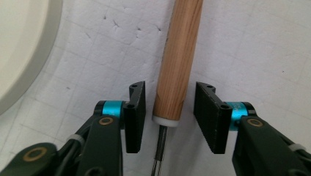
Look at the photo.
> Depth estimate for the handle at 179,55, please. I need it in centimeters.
approximately 9.1 cm
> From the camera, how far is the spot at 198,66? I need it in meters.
approximately 0.112 m
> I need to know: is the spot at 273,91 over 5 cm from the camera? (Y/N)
Y
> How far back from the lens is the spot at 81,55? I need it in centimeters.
approximately 11.0 cm
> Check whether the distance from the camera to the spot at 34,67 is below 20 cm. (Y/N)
Y
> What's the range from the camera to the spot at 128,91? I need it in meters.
approximately 0.110 m
